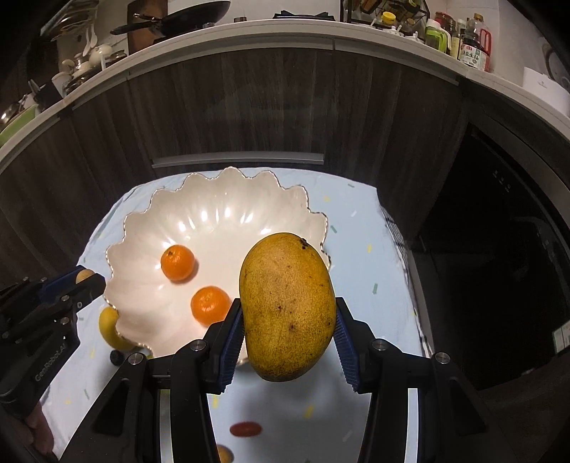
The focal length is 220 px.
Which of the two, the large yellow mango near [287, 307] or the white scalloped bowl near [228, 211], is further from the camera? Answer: The white scalloped bowl is further away.
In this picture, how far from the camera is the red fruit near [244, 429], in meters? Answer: Depth: 0.151 meters.
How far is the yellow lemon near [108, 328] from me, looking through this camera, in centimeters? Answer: The yellow lemon near [108, 328] sits about 17.1 centimeters away.
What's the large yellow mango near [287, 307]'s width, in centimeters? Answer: The large yellow mango near [287, 307]: about 4.4 centimeters.
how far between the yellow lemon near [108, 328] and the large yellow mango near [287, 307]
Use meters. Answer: Around 0.227 meters, point to point.
